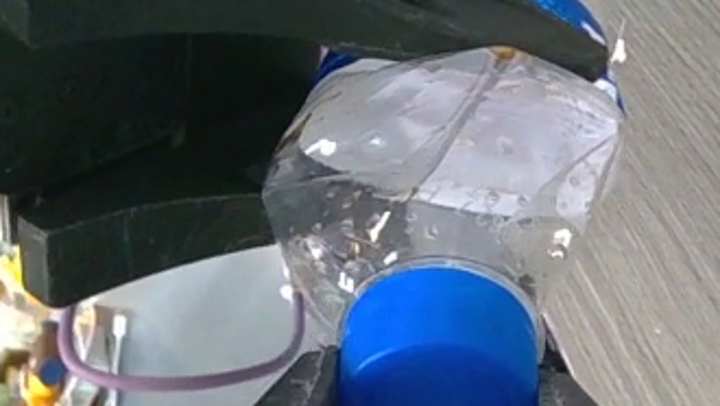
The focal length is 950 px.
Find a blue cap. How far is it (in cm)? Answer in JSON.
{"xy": [441, 356], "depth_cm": 12.9}
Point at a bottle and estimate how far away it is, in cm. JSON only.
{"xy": [448, 151], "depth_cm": 17.4}
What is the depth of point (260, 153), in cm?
21.9
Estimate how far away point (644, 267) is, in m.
0.386
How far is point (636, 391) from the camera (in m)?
0.377
